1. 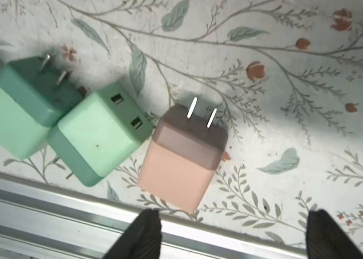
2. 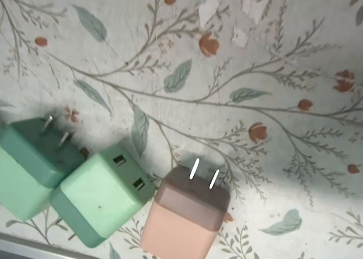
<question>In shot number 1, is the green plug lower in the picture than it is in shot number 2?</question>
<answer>no</answer>
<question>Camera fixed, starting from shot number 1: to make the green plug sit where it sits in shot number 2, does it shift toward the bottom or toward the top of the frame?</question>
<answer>toward the bottom</answer>
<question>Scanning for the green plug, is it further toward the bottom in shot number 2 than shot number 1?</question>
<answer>yes</answer>
